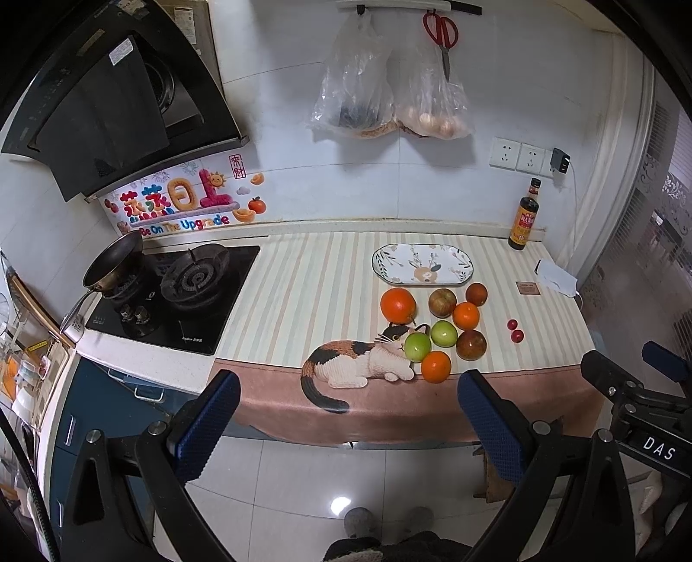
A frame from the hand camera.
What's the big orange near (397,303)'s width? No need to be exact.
Best guess: 8 centimeters.
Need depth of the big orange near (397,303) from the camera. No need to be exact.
Approximately 55 centimeters.
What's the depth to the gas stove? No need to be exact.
Its depth is about 64 centimeters.
